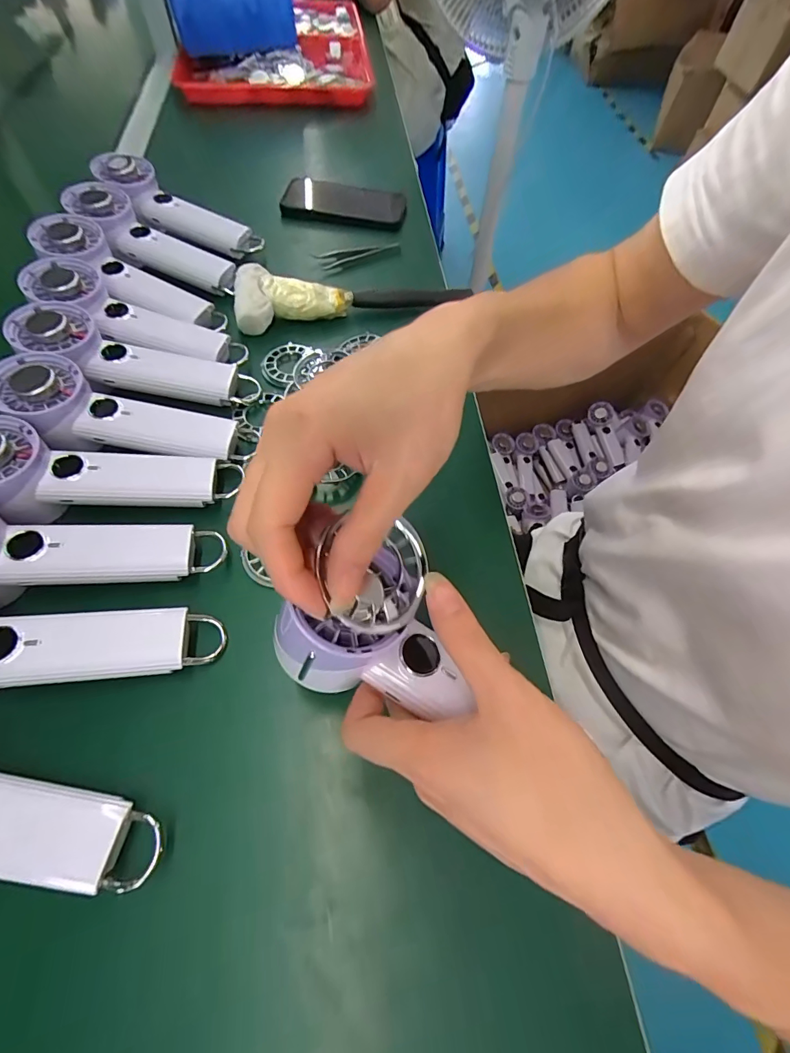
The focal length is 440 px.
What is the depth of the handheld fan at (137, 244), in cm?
47.3
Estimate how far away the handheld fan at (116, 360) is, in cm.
38.6
